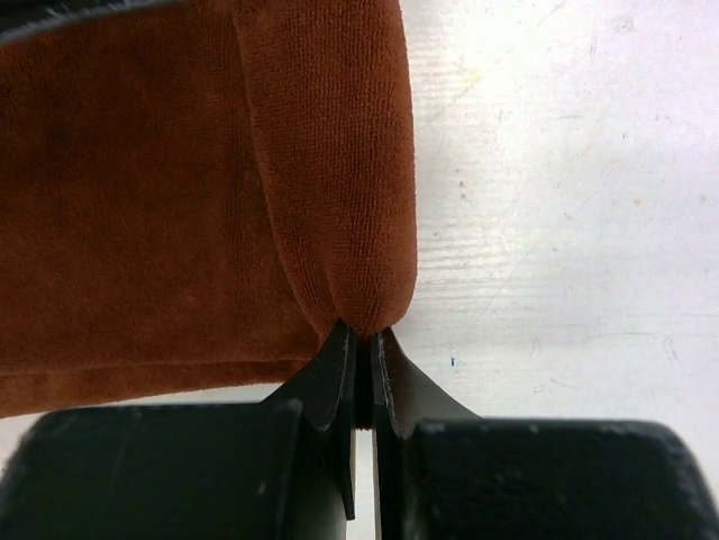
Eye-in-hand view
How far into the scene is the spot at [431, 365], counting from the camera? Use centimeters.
19.5
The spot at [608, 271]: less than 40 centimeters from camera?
Yes
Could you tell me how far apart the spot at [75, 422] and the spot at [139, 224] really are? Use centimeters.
14.4
